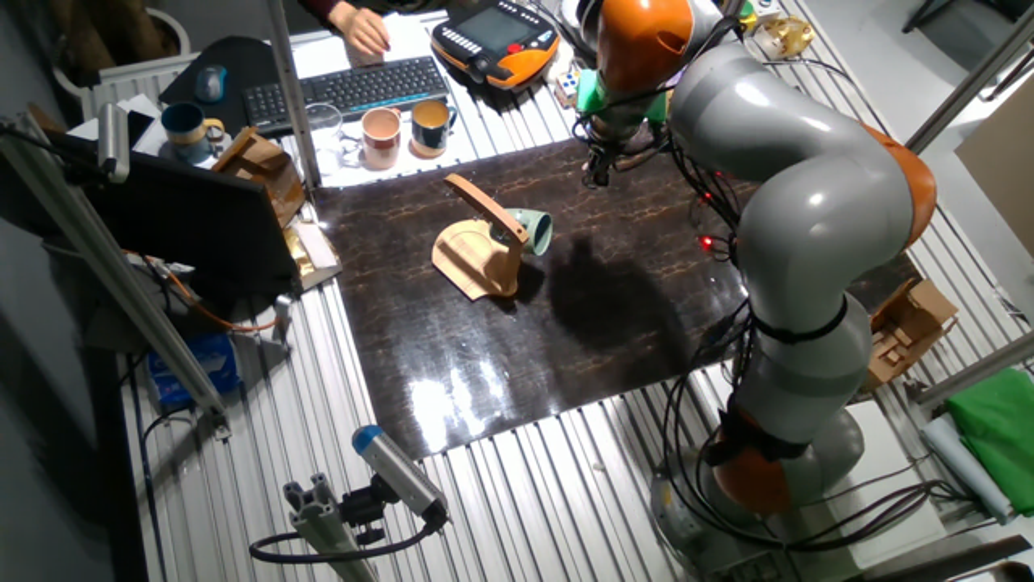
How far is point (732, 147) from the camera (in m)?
0.850
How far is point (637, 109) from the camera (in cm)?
109.3
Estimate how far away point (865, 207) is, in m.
0.725
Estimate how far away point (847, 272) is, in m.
0.749
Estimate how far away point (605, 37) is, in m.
1.000
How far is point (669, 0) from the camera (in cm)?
95.2
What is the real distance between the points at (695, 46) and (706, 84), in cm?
16.7
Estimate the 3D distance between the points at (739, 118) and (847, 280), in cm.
21.9
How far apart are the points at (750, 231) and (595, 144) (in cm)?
49.4
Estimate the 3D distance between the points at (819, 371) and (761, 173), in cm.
23.9
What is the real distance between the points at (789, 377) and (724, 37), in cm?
44.8
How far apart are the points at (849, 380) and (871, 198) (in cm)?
23.7
